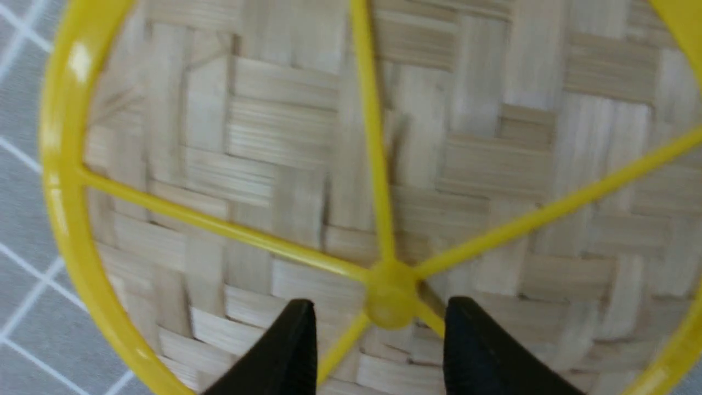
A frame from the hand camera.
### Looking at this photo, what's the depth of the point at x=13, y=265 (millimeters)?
173

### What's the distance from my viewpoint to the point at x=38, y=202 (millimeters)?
160

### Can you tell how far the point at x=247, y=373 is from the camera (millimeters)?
81

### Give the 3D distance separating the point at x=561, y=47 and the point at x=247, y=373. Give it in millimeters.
94

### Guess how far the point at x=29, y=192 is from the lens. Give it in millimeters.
159

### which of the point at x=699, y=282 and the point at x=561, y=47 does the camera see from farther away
point at x=699, y=282

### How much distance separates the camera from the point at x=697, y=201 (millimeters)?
125

